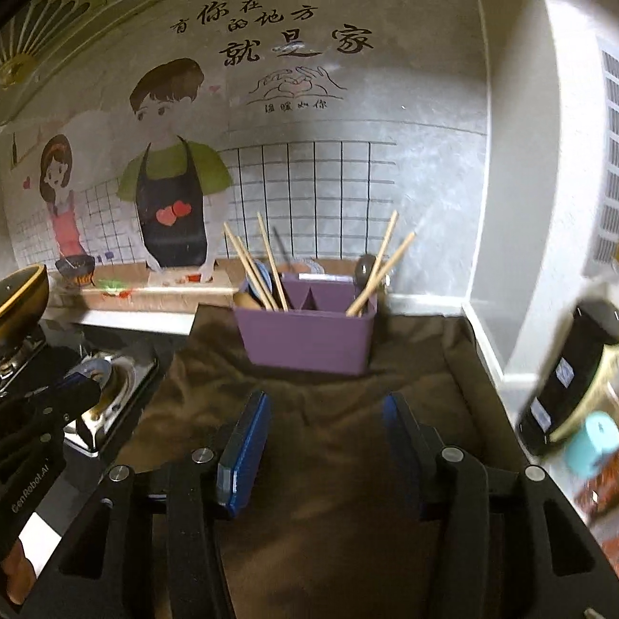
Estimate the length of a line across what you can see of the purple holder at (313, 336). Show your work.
Real span ≈ 18.1 cm
Edges: (235, 315), (372, 331)
Span in pixels = √((372 - 235)² + (331 - 315)²) = 138 px
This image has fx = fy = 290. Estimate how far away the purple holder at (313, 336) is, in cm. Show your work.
Depth = focal length × real span / span in pixels = 290 × 18.1 / 138 = 38.0 cm
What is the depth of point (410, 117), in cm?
33.6
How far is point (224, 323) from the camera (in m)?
0.50
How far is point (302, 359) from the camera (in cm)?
40.7
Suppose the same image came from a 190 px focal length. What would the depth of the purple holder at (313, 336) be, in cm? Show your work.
Depth = focal length × real span / span in pixels = 190 × 18.1 / 138 = 24.9 cm
